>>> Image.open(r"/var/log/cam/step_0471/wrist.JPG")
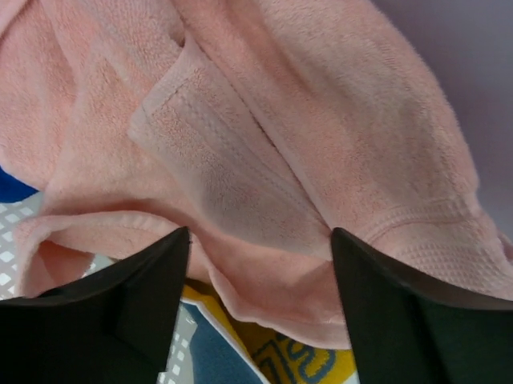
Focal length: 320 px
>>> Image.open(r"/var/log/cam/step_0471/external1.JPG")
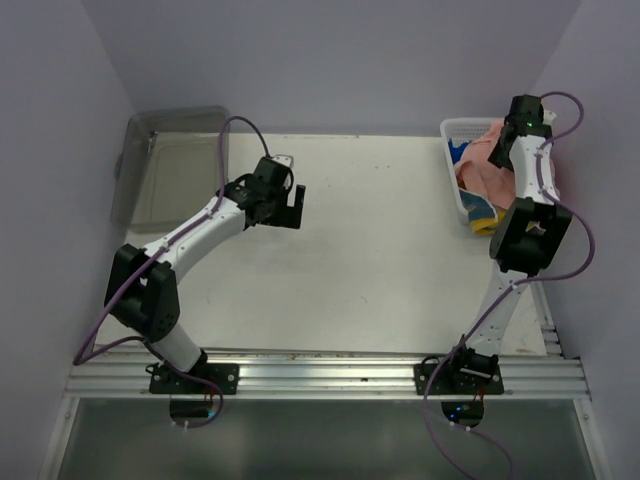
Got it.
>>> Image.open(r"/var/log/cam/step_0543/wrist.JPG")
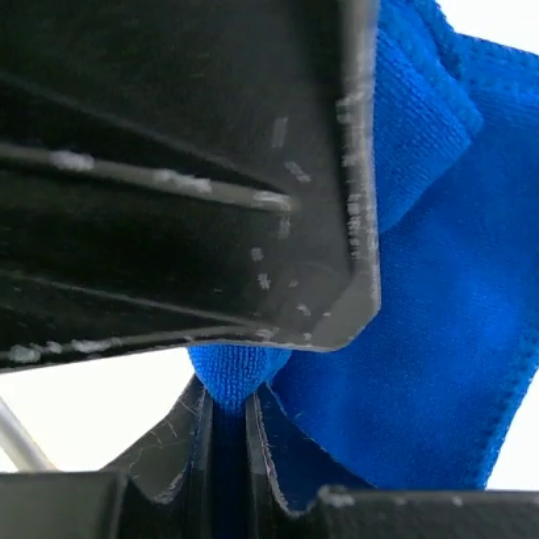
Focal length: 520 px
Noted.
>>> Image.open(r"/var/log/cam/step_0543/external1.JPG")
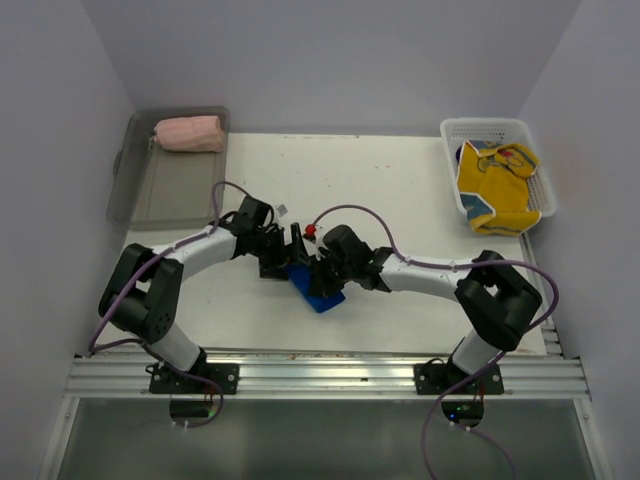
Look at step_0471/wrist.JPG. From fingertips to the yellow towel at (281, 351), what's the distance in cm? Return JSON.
{"estimate_cm": 11.7}

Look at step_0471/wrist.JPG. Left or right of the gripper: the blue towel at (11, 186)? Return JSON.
{"estimate": "left"}

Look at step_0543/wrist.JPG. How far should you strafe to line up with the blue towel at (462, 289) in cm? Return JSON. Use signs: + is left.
{"left_cm": -6.8}

